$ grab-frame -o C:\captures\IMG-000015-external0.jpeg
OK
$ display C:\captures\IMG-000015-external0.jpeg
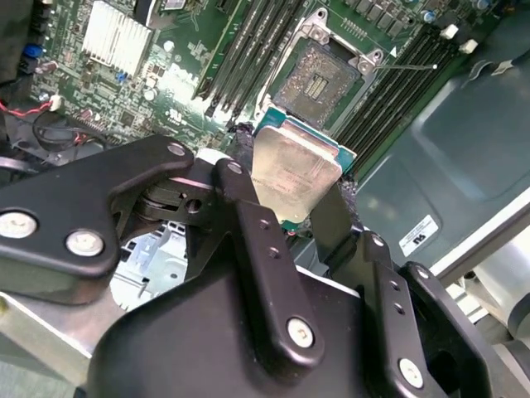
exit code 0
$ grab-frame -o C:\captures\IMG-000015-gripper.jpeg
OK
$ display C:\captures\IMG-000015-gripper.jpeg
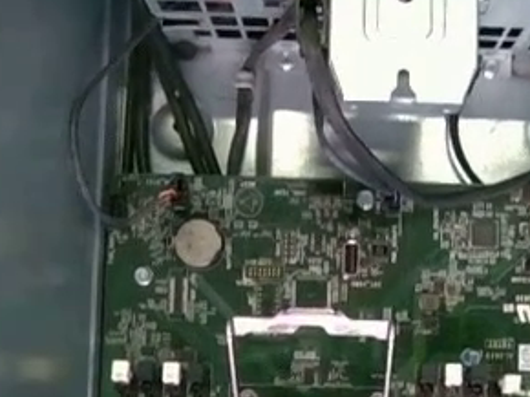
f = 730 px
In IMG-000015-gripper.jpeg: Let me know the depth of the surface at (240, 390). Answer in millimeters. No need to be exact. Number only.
304
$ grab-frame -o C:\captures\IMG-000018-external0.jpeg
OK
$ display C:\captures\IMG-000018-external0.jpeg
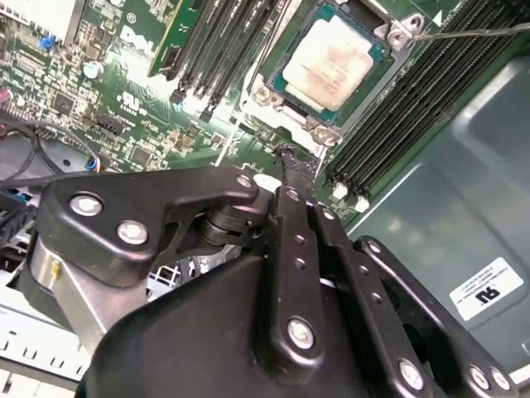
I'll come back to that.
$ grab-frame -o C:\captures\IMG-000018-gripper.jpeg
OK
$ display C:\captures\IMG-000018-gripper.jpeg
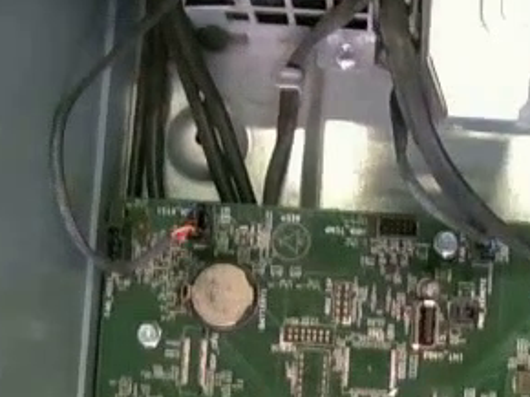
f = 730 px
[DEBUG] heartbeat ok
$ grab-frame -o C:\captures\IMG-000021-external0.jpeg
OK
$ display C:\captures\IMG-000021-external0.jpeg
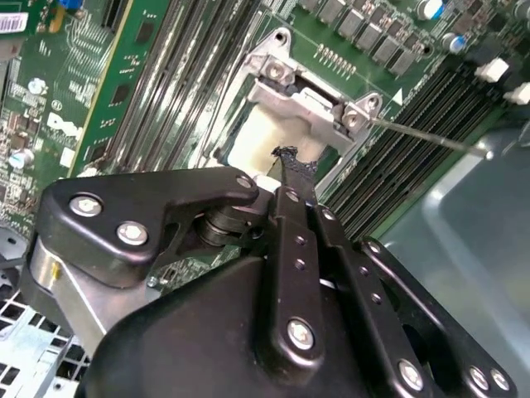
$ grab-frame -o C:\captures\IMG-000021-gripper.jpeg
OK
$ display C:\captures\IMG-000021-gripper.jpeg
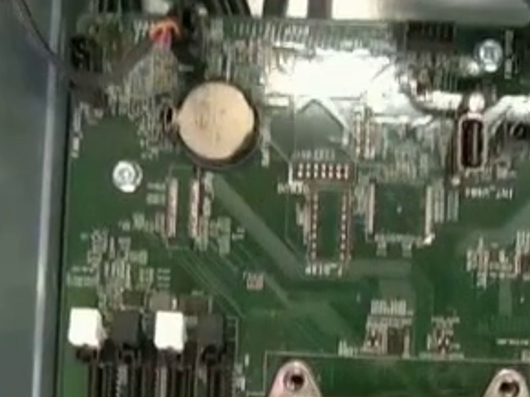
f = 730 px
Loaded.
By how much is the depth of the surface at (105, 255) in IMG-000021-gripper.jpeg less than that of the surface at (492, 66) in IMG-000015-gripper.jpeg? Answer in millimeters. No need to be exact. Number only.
137
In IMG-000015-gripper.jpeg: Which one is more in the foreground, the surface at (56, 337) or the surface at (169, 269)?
surface at (56, 337)
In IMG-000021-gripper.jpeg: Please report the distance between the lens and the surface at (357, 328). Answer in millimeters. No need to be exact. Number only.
186
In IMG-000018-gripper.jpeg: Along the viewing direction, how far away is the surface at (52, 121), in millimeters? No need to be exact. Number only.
209
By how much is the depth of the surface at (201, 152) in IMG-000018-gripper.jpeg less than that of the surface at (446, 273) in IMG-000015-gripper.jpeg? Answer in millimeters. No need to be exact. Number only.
43
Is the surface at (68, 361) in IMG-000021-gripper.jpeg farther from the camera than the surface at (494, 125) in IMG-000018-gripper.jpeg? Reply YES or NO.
YES
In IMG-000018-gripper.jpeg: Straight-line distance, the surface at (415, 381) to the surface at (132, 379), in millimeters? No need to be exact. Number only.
92
